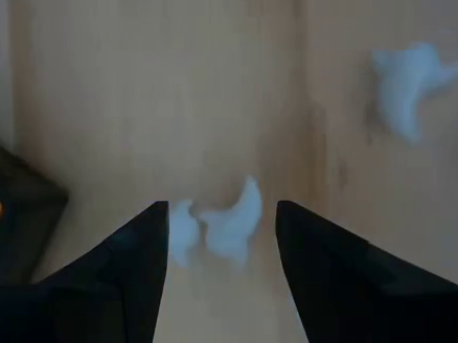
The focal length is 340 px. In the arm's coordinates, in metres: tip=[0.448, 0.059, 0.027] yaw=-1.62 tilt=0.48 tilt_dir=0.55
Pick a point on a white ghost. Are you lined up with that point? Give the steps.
White ghost: at (235, 221)
Going straight down, the gripper lands at: (236, 203)
Offset right in the image ≈ 0.000 m
Offset up in the image ≈ -0.007 m
Image right, in the arm's axes = (cos(yaw), sin(yaw)) = (cos(-1.62), sin(-1.62)) = (-0.049, -0.999)
Image up, in the arm's axes = (-sin(yaw), cos(yaw)) = (0.999, -0.049)
Move = offset right × image right + offset up × image up = 0.000 × (-0.049, -0.999) + (-0.007) × (0.999, -0.049) = (-0.007, 0.000) m
Target = tip + move = (0.448, 0.059) + (-0.007, 0.000) = (0.441, 0.059) m
Distance to move = √((-0.007)² + 0.000²) = 0.007 m
Lined up (within 0.02 m)? 0.007 < 0.02, so yes
